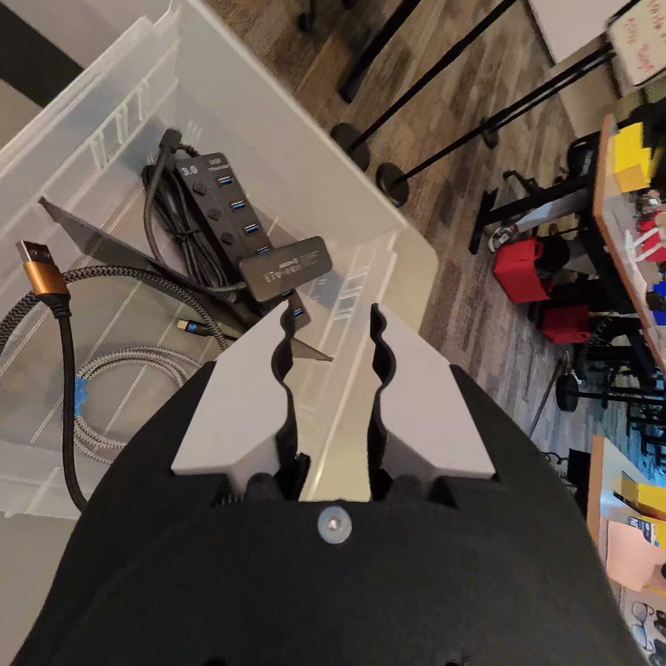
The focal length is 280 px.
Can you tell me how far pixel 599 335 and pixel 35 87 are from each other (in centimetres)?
401.5

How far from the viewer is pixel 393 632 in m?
0.039

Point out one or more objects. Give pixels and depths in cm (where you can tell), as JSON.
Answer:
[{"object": "black braided cable", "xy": [66, 378]}, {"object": "clear plastic bin", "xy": [342, 187]}, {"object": "long black hub", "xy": [230, 212], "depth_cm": 24.5}, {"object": "grey braided cable", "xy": [119, 364]}, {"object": "small blue-ringed plug", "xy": [191, 326], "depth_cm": 23.4}, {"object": "smaller flat black hub", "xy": [286, 268], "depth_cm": 25.9}]

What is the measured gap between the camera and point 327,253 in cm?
29.7

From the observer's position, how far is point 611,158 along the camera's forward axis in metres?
1.524

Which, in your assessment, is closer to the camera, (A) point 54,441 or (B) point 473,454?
(B) point 473,454

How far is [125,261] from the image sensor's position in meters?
0.187

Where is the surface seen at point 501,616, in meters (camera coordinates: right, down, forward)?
(0.024, 0.041, 0.040)

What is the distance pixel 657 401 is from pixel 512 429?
347.3 centimetres

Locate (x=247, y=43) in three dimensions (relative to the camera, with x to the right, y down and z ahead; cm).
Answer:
(-34.3, -116.6, 112.7)

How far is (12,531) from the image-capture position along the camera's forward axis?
179mm

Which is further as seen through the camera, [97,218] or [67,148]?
[97,218]

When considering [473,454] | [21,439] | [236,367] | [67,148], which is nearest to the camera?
[473,454]

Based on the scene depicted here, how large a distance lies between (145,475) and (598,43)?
17.754 feet

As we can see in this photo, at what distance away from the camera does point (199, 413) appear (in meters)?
0.075

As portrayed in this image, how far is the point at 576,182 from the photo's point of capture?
160.9cm

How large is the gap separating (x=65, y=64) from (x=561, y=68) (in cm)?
507.1

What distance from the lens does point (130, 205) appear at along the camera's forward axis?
0.740 feet
